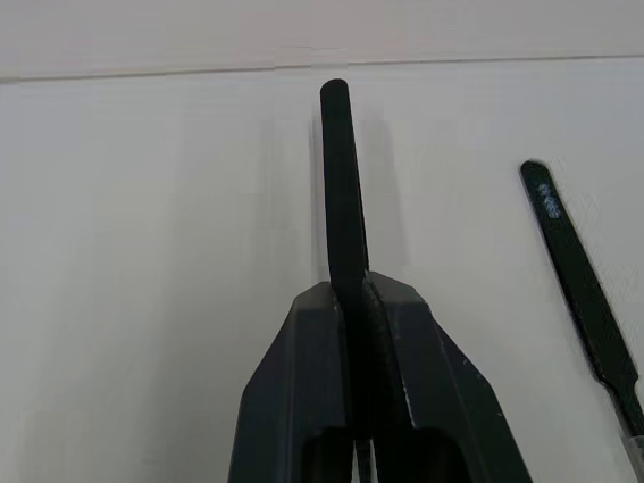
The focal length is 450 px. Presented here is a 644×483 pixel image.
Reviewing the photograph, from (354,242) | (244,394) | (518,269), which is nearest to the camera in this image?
(244,394)

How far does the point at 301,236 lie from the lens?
0.436 feet

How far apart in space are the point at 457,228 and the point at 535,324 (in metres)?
0.03

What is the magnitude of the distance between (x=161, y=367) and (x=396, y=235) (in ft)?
0.24

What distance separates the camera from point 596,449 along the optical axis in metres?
0.10

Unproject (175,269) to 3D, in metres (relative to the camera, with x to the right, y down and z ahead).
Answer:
(-0.042, 0.008, 0.127)

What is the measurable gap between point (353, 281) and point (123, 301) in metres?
0.07

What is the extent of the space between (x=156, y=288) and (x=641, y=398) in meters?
0.12

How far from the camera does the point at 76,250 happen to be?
0.13 meters

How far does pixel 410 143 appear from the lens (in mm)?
155

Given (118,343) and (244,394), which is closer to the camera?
(244,394)

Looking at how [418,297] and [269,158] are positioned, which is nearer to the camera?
[418,297]

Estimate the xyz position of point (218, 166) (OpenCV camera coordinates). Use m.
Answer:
(-0.035, -0.025, 0.151)

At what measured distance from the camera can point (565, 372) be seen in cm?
11.0

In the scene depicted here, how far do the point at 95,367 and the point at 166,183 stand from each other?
63 millimetres

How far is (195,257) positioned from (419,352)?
8.2 centimetres

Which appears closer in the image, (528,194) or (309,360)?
(309,360)

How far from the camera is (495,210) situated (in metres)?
0.14

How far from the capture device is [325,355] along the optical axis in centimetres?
6.5

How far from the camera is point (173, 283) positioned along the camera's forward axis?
124mm

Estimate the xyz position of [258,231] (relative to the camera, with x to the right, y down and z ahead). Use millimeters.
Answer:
(-19, -3, 134)

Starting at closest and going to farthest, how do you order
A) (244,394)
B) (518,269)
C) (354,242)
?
1. (244,394)
2. (354,242)
3. (518,269)

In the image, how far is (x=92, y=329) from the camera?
0.381 feet
